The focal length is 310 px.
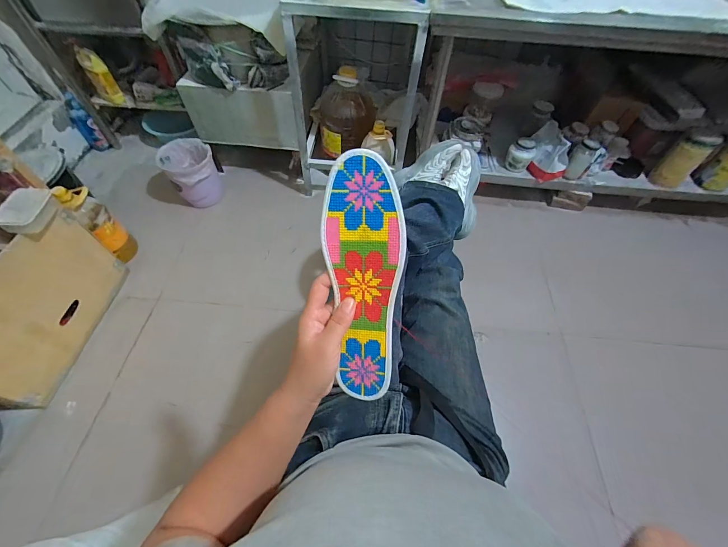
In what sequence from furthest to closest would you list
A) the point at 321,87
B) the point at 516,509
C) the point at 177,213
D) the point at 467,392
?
the point at 321,87 → the point at 177,213 → the point at 467,392 → the point at 516,509

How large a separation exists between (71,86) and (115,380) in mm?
1426

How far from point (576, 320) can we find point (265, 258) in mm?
1280

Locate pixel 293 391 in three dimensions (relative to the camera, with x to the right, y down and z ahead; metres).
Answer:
(-0.067, 0.113, 0.299)

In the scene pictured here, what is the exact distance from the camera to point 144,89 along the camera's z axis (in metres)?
1.508

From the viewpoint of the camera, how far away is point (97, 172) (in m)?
1.552

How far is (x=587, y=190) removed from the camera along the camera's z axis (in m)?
1.322

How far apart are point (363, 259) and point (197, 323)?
103.3 centimetres

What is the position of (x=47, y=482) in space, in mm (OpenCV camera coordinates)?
(-908, 600, 895)

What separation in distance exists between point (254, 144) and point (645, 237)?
1615mm

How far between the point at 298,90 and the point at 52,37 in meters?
1.129

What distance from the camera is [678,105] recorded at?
124.0 centimetres

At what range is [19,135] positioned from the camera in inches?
53.10

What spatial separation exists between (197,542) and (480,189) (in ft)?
5.314

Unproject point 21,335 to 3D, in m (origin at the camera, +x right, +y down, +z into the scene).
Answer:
(-0.990, 0.179, 0.901)

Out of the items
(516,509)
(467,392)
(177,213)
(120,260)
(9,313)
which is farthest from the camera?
(177,213)

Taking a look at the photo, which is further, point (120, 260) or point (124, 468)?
point (120, 260)

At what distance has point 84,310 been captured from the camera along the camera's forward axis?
1.077 m

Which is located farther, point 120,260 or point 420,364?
point 120,260

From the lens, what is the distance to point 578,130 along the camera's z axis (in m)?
1.327

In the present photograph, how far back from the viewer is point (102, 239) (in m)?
1.155

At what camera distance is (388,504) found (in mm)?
228

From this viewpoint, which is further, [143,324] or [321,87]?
[321,87]
